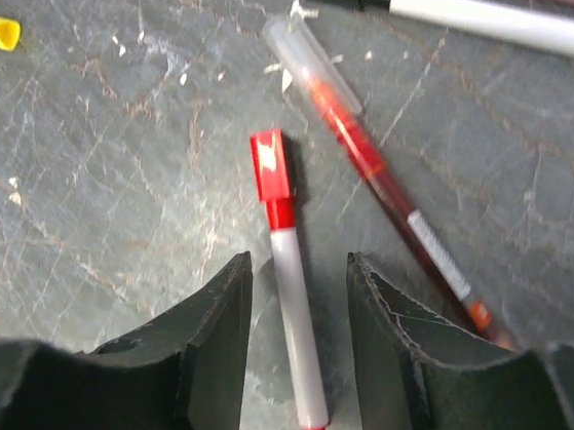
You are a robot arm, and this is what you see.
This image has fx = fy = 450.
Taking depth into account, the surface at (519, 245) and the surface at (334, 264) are 60 mm apart.
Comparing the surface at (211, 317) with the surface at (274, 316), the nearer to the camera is the surface at (211, 317).
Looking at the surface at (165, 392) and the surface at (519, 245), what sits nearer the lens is the surface at (165, 392).
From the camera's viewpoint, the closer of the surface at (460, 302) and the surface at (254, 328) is the surface at (460, 302).
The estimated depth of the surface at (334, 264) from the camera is 155 mm.
